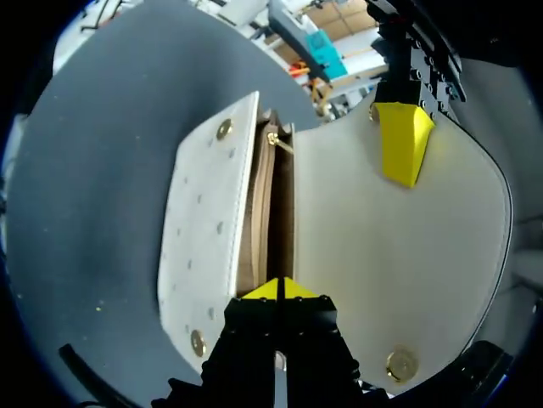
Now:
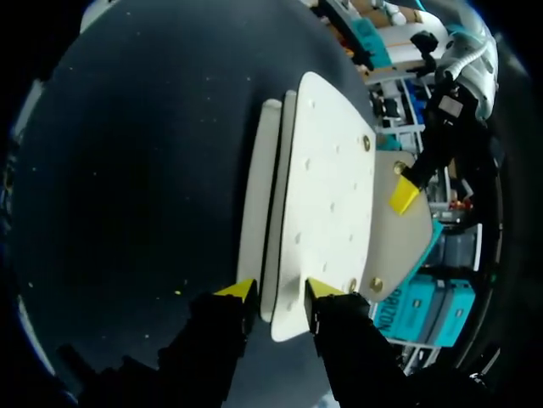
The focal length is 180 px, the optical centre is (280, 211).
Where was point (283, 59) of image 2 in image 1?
[181, 103]
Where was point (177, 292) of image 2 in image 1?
[98, 309]
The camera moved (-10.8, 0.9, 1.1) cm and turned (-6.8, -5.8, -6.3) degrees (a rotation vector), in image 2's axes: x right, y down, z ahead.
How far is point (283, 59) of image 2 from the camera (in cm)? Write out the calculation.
Match in image 1: (181, 103)
Lens distortion: too large to triangulate
Estimated depth ≈ 17.6 cm
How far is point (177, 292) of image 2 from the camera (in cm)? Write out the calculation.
Match in image 1: (98, 309)
Lens distortion: too large to triangulate
Estimated depth ≈ 10.2 cm
